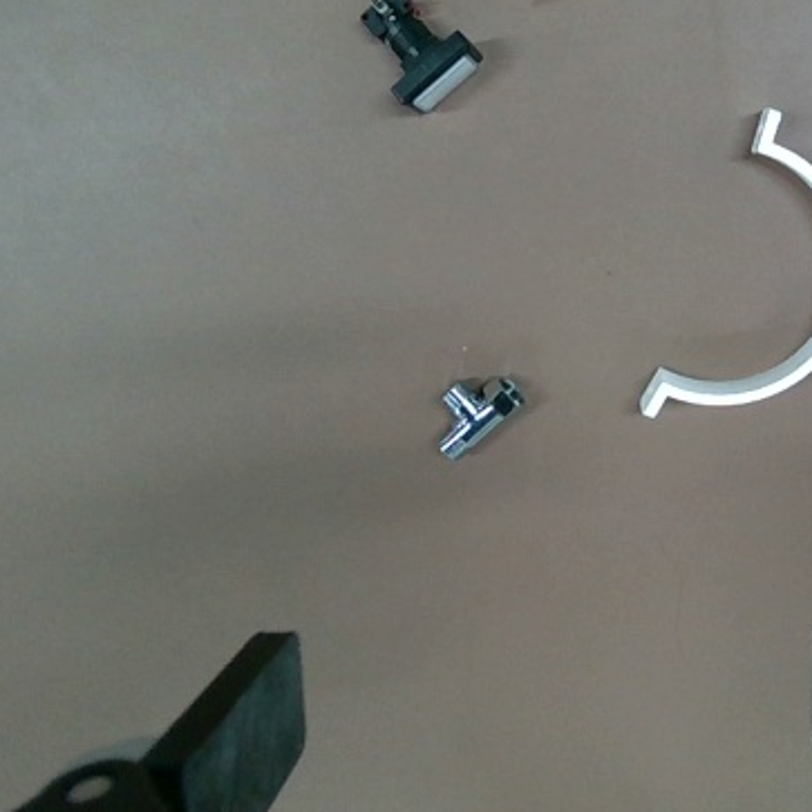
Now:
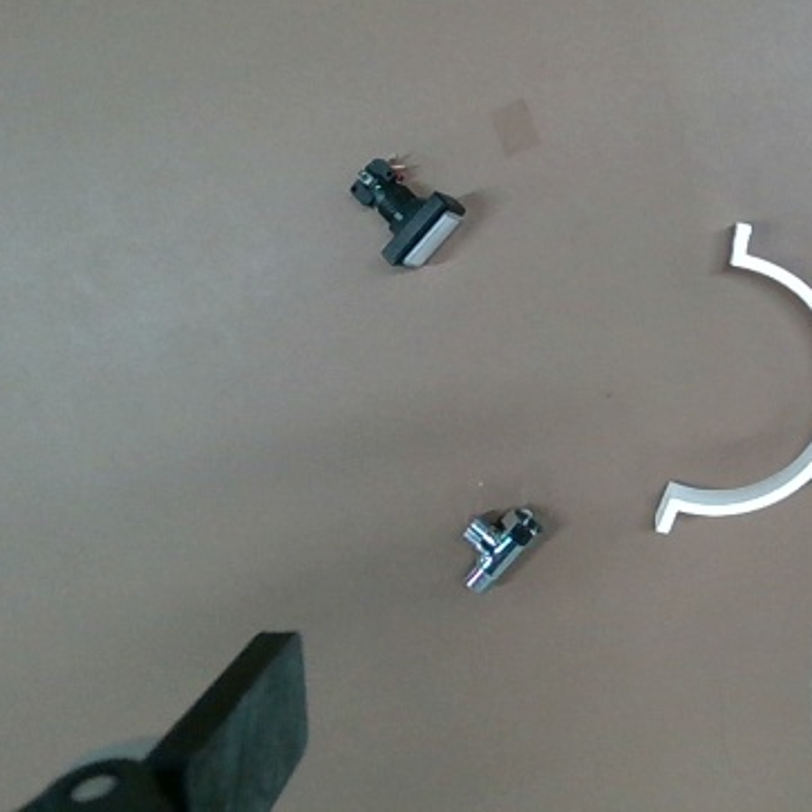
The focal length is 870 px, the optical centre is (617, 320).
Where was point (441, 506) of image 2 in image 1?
[422, 368]
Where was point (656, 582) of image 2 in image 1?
[633, 466]
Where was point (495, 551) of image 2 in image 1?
[474, 418]
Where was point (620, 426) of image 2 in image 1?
[618, 304]
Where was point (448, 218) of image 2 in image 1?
[465, 63]
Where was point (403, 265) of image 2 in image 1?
[412, 107]
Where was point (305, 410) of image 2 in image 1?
[285, 251]
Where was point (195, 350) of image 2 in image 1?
[169, 172]
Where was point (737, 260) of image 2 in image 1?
[761, 148]
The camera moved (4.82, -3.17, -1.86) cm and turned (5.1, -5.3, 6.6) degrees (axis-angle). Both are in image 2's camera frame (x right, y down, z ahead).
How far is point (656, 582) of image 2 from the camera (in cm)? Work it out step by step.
Match in image 1: (633, 466)
Lens distortion: small
With the camera's turn undone = (633, 466) rotated by (-5.1, 5.3, -6.6) degrees = (737, 541)
Parallax in x = 737 - 656 = 81 px
Pixels from centre = 737 - 617 = 120 px
Depth = (focal length · move right - pixels from centre · move ahead) / parallax = (870 · 4.82 - 120 · (-1.86)) / 81 = (4193.4 - (-223.2)) / 81 = 4416.6 / 81 = 54.5 cm
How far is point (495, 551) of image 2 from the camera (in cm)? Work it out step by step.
Match in image 1: (474, 418)
Lens distortion: small
With the camera's turn undone = (474, 418) rotated by (-5.1, 5.3, -6.6) degrees = (571, 507)
Parallax in x = 571 - 495 = 76 px
Pixels from centre = 571 - 617 = -46 px
Depth = (focal length · move right - pixels from centre · move ahead) / parallax = (870 · 4.82 - (-46) · (-1.86)) / 76 = (4193.4 - 85.56) / 76 = 4107.84 / 76 = 54.1 cm
